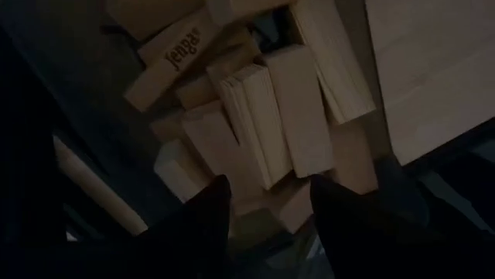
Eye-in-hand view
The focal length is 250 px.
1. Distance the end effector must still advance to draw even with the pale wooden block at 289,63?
2.9 centimeters ahead.
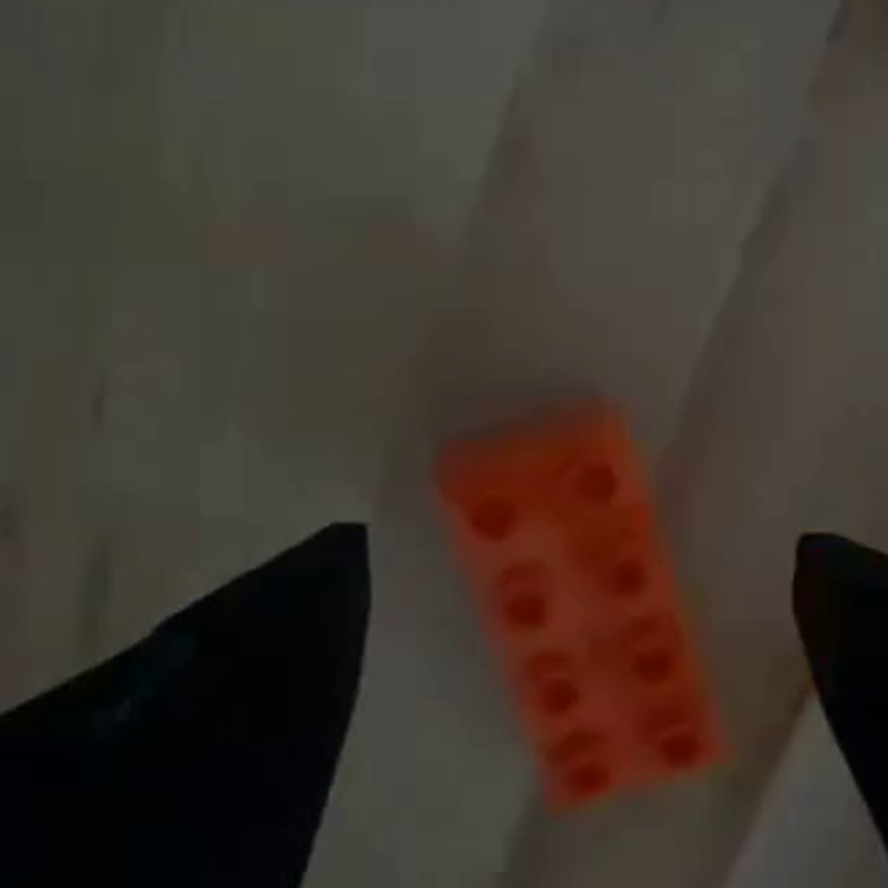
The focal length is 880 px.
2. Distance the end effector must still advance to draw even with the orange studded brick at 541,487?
3.5 centimeters ahead.
